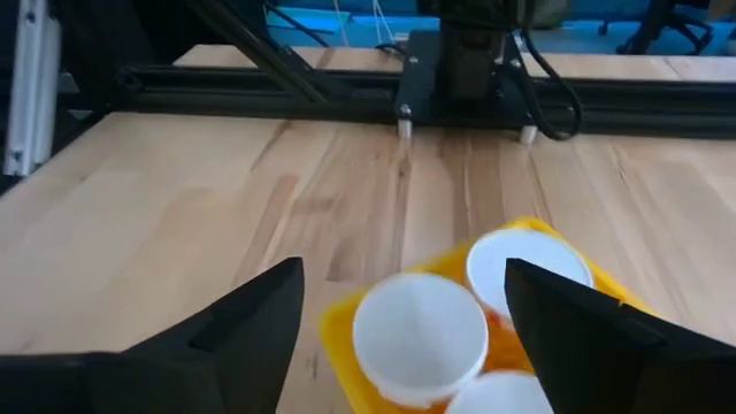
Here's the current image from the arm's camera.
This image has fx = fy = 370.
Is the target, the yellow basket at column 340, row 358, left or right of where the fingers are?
left
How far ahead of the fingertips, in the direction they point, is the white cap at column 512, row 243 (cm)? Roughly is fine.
4
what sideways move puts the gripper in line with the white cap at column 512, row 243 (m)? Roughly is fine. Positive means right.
0.04
